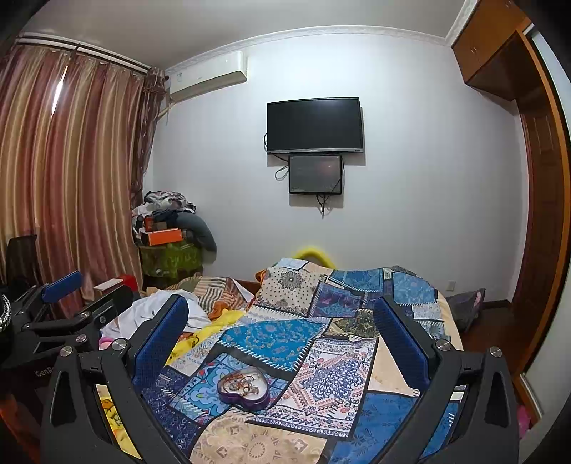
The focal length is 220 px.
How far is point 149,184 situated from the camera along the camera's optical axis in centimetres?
202.1

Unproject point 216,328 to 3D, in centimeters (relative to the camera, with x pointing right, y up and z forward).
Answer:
(-19.6, -29.6, 64.5)

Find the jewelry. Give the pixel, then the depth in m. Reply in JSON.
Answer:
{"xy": [243, 384], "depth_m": 0.353}

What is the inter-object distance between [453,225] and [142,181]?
9.432 ft

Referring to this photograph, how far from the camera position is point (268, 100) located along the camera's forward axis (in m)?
1.571

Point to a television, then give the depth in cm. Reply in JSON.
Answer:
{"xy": [316, 125], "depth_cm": 144.7}

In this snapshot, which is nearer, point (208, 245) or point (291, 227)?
point (291, 227)

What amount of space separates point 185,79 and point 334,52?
4.640 feet

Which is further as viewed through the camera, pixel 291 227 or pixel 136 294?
pixel 291 227

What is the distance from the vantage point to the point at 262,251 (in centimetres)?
183.2

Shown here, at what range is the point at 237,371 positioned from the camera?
0.382 meters

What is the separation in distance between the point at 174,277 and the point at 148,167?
4.156 feet

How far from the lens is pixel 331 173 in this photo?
147.9cm

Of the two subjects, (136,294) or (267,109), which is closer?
(136,294)

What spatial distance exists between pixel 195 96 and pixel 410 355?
94.17 inches

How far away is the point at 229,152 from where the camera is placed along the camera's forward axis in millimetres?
1755

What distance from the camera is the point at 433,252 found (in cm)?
141.0

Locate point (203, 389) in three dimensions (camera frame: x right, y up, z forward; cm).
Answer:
(-15.1, -31.1, 34.9)

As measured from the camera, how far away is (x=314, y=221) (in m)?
1.656
